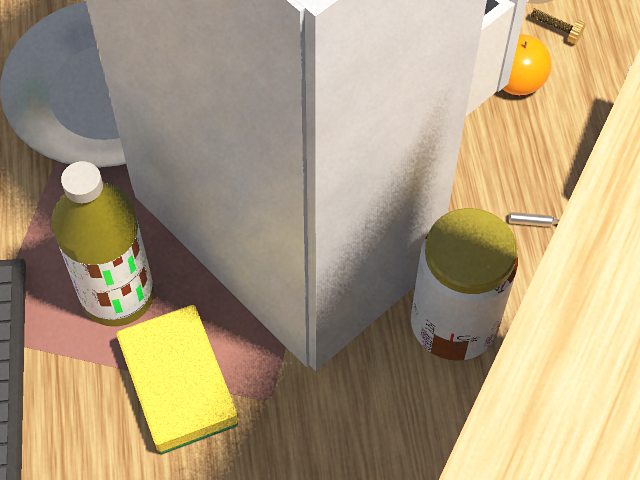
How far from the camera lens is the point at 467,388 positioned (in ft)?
3.555

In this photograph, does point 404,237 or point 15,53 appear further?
point 15,53

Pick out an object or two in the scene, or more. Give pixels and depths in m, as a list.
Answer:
- bottle [102, 247]: 0.989 m
- sponge [177, 379]: 1.056 m

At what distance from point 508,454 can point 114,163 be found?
79.7 cm

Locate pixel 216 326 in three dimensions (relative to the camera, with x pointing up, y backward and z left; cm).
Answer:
(-7.8, -111.1, 9.3)

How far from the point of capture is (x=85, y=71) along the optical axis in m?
1.243

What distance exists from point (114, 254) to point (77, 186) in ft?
0.253

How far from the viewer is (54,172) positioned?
1190 millimetres

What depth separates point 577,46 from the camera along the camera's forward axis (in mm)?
1265

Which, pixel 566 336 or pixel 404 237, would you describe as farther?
pixel 404 237

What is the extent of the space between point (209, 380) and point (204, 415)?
0.032m

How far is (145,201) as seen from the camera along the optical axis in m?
1.159

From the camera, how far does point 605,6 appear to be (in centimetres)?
129.0

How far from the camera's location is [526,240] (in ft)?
3.790

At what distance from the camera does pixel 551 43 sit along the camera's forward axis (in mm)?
1267

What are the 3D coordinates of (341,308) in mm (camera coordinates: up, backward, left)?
(-57, -1025, -18)

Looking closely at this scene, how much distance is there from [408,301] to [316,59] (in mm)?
461

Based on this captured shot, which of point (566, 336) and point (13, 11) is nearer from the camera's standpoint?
point (566, 336)
